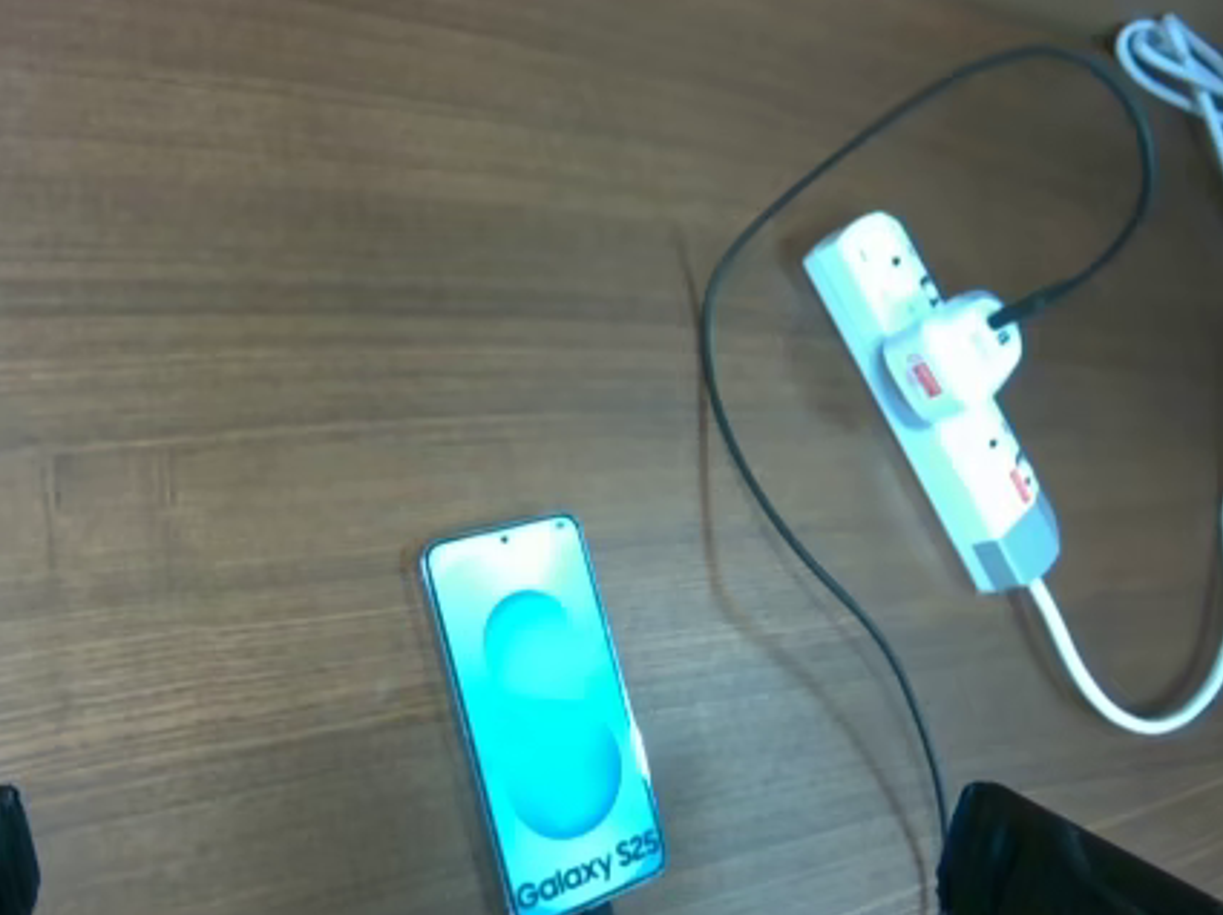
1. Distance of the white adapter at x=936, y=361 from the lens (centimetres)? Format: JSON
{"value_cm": 43.8}
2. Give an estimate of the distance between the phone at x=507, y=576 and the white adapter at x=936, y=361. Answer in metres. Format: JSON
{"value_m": 0.238}
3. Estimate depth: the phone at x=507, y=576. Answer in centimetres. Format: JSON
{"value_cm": 36.0}
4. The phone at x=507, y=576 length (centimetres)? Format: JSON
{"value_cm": 14.6}
